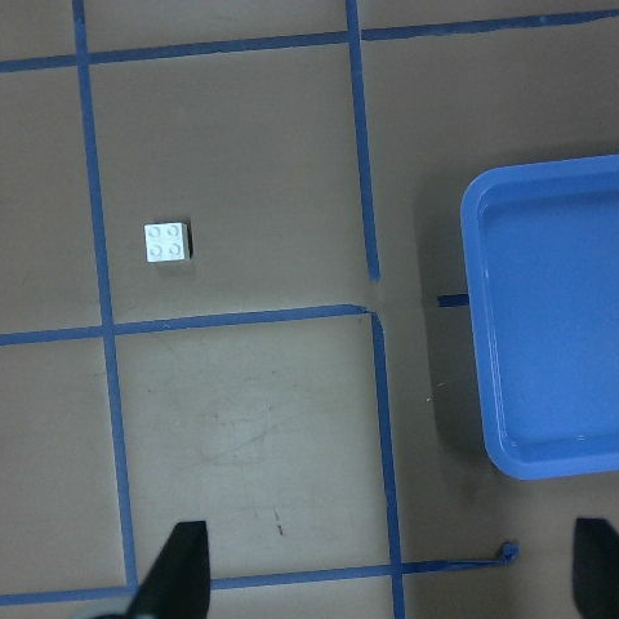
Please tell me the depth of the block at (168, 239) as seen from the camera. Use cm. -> 53
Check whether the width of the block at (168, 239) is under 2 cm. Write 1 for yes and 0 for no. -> 0
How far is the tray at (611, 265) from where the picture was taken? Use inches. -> 21
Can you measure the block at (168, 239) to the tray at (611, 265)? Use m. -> 0.40
